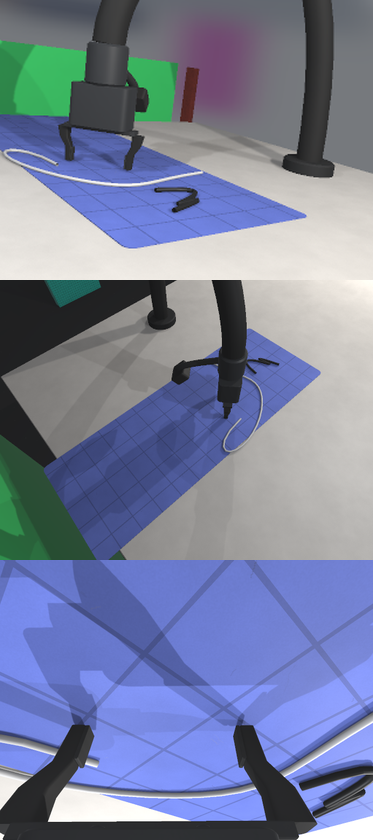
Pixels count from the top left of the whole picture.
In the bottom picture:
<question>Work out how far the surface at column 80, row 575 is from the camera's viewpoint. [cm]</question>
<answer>7.4</answer>
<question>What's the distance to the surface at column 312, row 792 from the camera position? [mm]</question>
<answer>193</answer>
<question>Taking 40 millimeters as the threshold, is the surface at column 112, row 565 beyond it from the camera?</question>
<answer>Yep.</answer>
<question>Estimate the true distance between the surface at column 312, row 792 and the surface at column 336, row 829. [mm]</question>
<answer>127</answer>
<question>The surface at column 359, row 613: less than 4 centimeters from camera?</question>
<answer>Nope.</answer>
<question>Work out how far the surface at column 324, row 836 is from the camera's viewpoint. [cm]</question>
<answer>29.1</answer>
